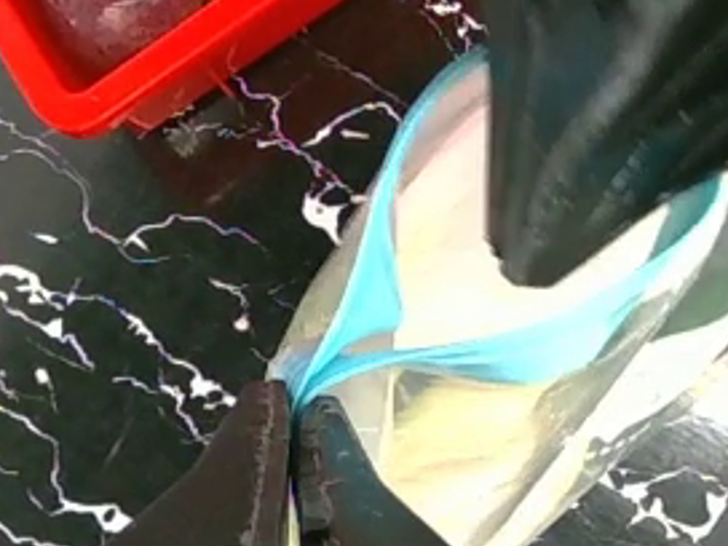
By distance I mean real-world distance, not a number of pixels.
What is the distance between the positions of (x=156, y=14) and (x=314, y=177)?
9.6cm

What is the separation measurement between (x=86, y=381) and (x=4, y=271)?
0.062 metres

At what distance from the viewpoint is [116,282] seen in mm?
441

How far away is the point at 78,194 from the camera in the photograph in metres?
0.447

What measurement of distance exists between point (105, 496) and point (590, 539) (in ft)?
0.645

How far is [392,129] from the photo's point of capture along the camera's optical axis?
43.4 cm

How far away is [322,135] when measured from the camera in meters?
0.437

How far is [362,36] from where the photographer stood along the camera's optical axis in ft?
1.441

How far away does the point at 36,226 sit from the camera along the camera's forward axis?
448 mm

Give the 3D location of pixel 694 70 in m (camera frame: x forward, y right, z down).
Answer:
(0.126, 0.039, -0.024)

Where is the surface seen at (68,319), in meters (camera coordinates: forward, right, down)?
(0.442, -0.127, 0.020)

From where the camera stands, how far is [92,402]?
436mm

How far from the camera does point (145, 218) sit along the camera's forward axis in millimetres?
443

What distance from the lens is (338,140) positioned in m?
0.436

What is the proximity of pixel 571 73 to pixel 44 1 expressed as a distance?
30.7 centimetres

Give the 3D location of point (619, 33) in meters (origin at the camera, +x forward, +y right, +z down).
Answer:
(0.110, 0.026, -0.025)
